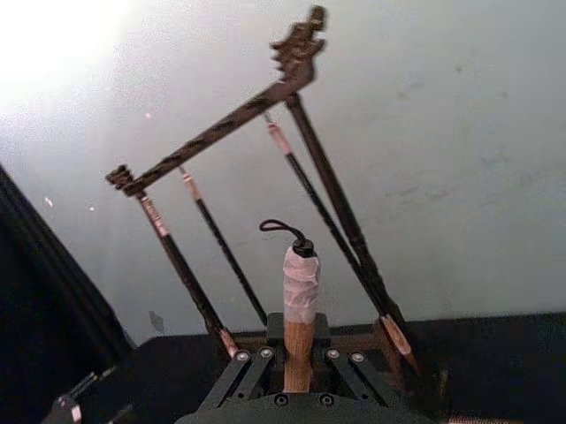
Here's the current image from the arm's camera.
The camera sees the white end cap near (301,281) at a depth of 0.126 m.
Depth-wise, of the surface at (530,363) and the surface at (100,290), the nearer is the surface at (530,363).
In the depth comparison of the surface at (264,363) and the surface at (279,154), the closer one is the surface at (264,363).
The camera is separated from the surface at (110,138) by 0.663 m.
From the lens, the surface at (259,163) is about 0.508 m away.
The actual distance between the surface at (279,154) and the white end cap near (301,281) is close to 0.372 m.
Relative to the camera, the surface at (493,237) sits at a depth of 0.385 m.
